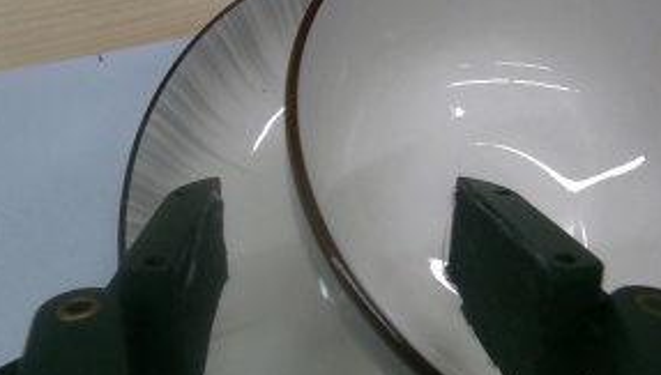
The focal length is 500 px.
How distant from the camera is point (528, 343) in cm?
7.6

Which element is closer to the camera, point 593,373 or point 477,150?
point 593,373

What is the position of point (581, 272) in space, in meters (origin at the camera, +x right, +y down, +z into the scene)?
(0.034, 0.011, 0.070)

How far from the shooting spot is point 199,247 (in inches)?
3.08

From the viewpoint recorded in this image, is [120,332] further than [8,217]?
No

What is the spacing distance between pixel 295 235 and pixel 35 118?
9.3cm

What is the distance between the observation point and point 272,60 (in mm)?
150

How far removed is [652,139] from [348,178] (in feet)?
0.296

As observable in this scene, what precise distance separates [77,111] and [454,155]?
0.395ft

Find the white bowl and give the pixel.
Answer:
(540, 81)

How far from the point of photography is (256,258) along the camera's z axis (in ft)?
0.442

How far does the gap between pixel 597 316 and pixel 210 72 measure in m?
0.108

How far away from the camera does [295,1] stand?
0.493 feet

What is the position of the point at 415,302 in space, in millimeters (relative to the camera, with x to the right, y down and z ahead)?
(23, 31, 137)

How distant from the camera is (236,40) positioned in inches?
5.55

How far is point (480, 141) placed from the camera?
6.18 inches

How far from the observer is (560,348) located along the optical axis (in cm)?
7.4

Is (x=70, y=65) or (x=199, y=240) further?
(x=70, y=65)
